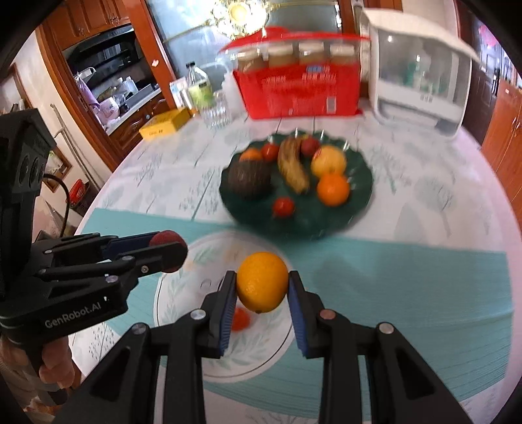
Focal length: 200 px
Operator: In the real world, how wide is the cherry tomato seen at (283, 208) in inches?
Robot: 1.2
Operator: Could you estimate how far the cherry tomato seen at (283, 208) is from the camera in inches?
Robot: 10.3
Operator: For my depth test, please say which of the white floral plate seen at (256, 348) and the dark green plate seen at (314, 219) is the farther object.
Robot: dark green plate
